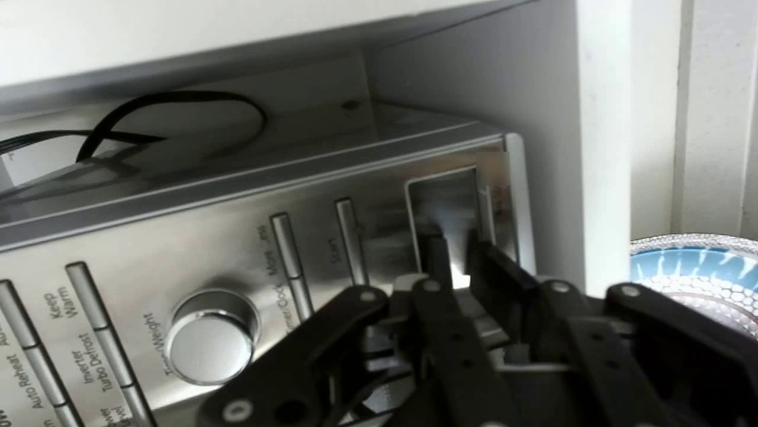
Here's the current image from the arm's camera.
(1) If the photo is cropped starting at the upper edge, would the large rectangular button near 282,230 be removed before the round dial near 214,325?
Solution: Yes.
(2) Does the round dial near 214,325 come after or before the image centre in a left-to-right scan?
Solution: Before.
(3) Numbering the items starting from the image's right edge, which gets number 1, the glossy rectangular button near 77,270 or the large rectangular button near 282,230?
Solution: The large rectangular button.
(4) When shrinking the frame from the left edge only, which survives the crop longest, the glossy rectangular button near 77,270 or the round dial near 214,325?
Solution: The round dial.
